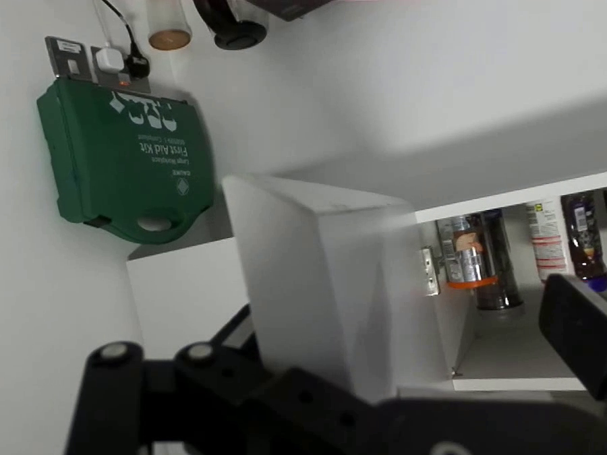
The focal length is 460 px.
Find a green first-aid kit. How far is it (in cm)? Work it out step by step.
Pixel: (131, 161)
Edges: (48, 149), (215, 183)
Apparent span = sqrt((215 - 48)^2 + (183 - 149)^2) = 170 px
Physical span ≈ 35.8 cm
Distance from the camera = focal length * physical span / apparent span = 460 * 35.8 / 170 = 96.9 cm
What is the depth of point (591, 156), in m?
0.78
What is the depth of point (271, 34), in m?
1.05
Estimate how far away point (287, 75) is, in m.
1.04
